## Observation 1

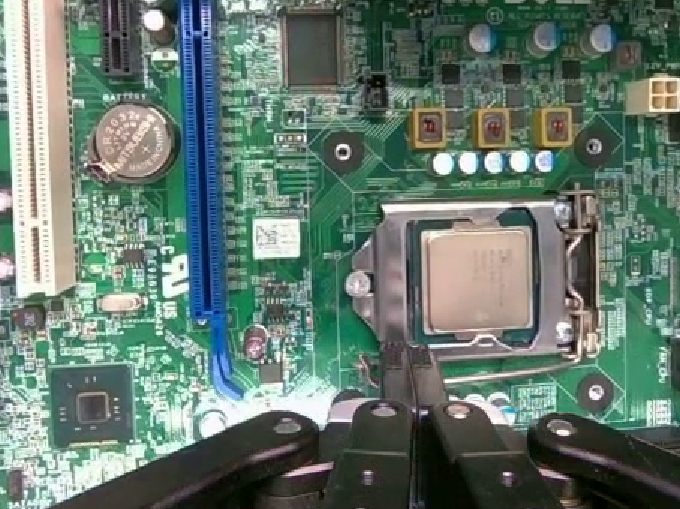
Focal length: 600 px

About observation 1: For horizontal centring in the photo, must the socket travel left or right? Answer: left
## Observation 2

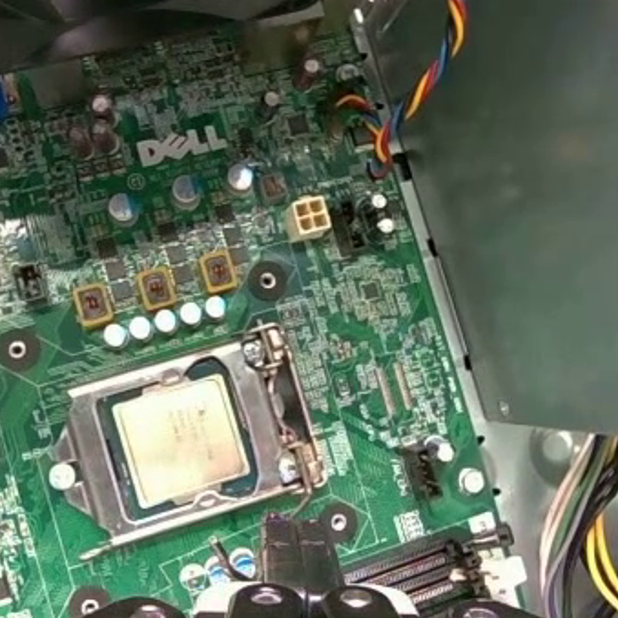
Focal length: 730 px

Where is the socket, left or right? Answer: left
